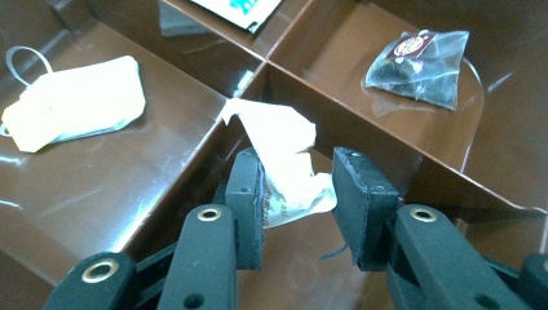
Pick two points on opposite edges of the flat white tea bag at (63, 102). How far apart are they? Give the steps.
Actual size ~ 6.1 cm
Edges: (18, 99), (144, 109)
Size in the image = sqrt((144 - 18)**2 + (109 - 99)**2) = 126 px
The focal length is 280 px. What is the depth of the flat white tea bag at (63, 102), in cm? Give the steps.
Distance = focal length * actual size / size in the image = 280 * 6.1 / 126 = 13.6 cm
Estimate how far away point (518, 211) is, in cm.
11.0
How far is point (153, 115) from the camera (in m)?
0.152
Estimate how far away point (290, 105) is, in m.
0.134
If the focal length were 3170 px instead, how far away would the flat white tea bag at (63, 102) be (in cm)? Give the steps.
Distance = focal length * actual size / size in the image = 3170 * 6.1 / 126 = 153.5 cm
